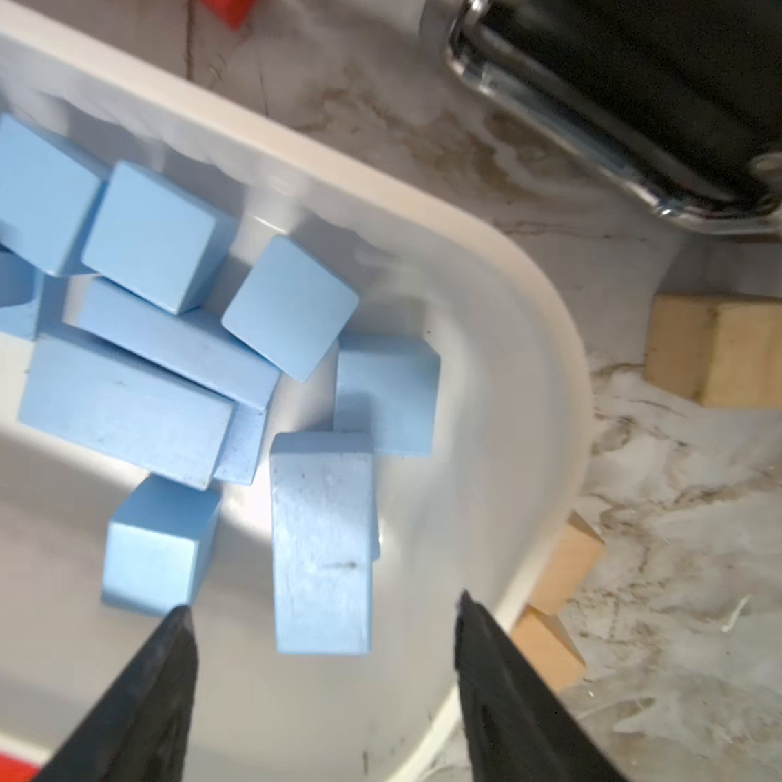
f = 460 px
The span of the blue block near 290,309 from edge to edge is 3.0cm.
